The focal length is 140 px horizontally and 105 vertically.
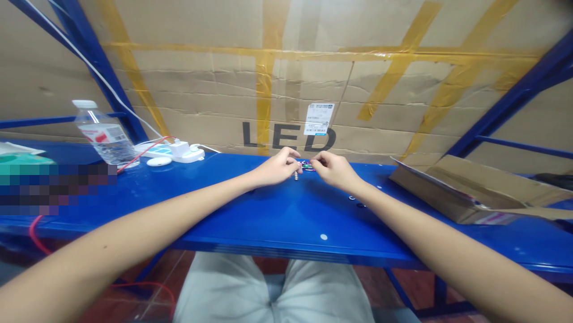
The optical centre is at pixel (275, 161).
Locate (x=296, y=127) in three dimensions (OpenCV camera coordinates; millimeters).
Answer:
(72, -156, 483)

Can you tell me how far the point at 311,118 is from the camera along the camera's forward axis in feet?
1.50

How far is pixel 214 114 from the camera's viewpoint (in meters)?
0.47

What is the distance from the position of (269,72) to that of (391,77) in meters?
0.32

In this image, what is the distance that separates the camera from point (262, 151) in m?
0.55

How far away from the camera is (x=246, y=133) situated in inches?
20.17

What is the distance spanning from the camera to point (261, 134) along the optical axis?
0.51 m

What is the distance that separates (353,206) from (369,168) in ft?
0.89

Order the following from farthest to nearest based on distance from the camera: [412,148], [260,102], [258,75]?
[412,148] > [260,102] > [258,75]

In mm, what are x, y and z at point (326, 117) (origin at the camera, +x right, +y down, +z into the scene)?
(164, -186, 450)

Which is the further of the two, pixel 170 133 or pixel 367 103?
pixel 170 133

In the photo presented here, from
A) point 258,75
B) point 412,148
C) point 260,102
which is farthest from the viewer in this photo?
point 412,148

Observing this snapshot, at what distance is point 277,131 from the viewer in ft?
1.63

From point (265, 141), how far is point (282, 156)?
0.846 feet

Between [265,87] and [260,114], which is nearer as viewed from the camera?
[265,87]

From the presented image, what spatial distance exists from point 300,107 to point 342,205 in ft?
1.24

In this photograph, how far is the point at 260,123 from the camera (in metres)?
0.48

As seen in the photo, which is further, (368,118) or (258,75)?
(368,118)

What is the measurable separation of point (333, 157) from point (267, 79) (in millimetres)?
338

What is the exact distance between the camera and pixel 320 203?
318 millimetres

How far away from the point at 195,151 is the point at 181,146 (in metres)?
0.05

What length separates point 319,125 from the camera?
46.8 centimetres

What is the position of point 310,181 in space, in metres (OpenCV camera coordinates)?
(0.101, 0.071, 0.400)
